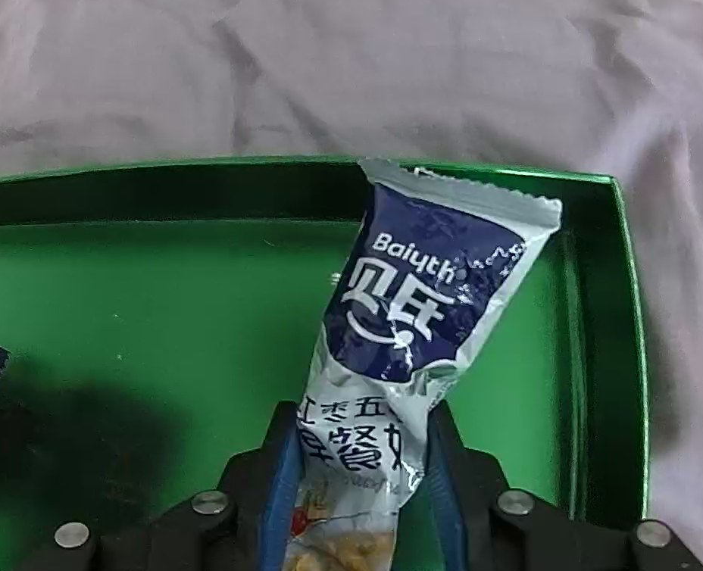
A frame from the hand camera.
**Question:** Range to the point at (x=638, y=433), in inches?
**Answer:** 3.8 inches

**Question:** I need the actual distance from the point at (x=151, y=400) to the point at (x=85, y=535), not the on-screen one. Report lengths in inches.
**Answer:** 2.8 inches

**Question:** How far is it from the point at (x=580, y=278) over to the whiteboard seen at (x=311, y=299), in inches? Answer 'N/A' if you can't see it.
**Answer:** N/A

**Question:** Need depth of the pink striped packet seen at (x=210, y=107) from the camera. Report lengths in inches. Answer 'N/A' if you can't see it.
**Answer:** N/A

